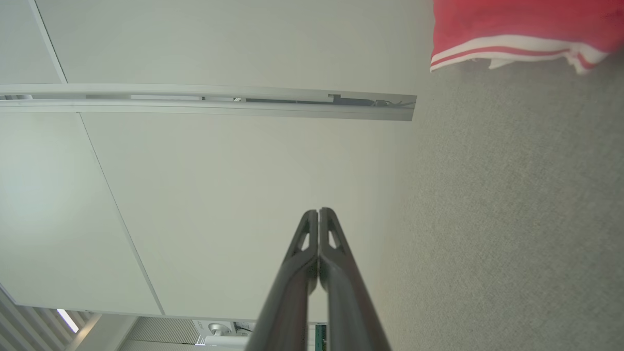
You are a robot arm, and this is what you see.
(1) What's the camera's distance to the point at (351, 130)?
[a] 768 mm [b] 403 mm [c] 1465 mm [d] 211 mm
Solution: a
(2) Ranking the point at (196, 175) and the point at (427, 156) by distance from the camera, which comes out farther?
[a] the point at (427, 156) [b] the point at (196, 175)
Solution: b
(3) Is the camera closer to the point at (590, 16) than to the point at (536, 32)?
[a] Yes [b] No
Solution: a
